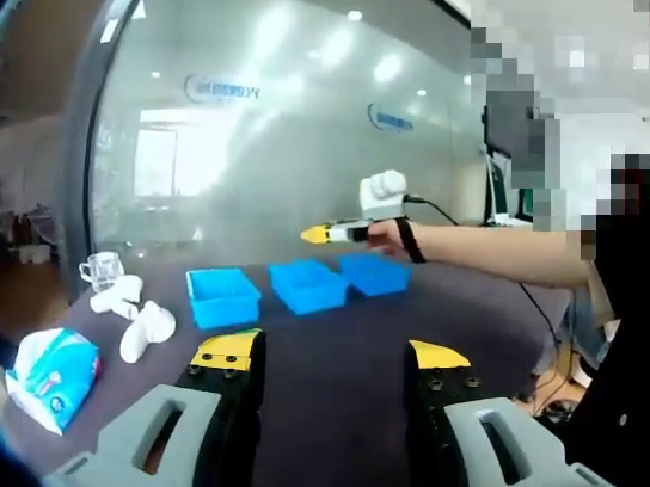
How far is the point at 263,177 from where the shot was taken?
2.380 ft

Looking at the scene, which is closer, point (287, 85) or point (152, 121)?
point (152, 121)

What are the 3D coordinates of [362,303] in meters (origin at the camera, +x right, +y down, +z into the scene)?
(0.080, 0.130, 0.532)

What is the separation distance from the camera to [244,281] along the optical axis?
492mm

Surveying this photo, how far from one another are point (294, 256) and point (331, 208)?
20.1 cm

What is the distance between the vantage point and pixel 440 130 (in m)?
0.997

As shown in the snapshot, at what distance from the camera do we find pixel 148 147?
0.557m

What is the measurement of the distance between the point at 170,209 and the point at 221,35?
1.899 feet

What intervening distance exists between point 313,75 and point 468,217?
1.041 metres

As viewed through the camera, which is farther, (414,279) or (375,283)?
(414,279)

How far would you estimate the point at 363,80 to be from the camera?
0.790 metres

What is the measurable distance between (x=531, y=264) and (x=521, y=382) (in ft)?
0.546

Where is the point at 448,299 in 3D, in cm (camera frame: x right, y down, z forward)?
(28.9, 13.3, 53.5)

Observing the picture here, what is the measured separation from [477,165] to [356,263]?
3.345 feet

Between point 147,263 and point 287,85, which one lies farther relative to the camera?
point 287,85

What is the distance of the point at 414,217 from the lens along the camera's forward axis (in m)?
1.022

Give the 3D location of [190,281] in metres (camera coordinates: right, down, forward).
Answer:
(-0.260, 0.074, 0.436)

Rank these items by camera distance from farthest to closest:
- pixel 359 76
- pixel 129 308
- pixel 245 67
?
pixel 359 76 → pixel 245 67 → pixel 129 308

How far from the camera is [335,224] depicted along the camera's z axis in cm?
45.3

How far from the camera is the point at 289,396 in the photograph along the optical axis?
255mm

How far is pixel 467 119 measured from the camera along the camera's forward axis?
1.074 m

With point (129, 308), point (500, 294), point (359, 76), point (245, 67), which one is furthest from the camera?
point (359, 76)

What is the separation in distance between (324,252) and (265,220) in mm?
232
